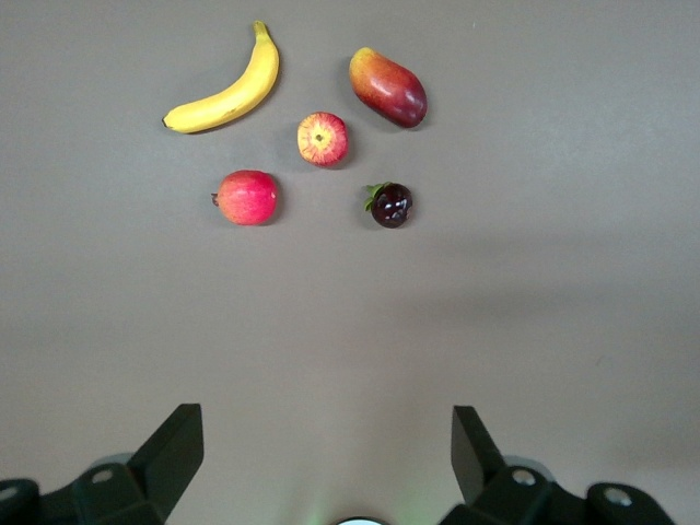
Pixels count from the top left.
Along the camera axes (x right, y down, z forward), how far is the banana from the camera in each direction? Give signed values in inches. [-7.8, -8.1, 22.2]
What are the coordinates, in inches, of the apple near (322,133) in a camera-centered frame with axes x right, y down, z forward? [-1.6, -6.7, 21.3]
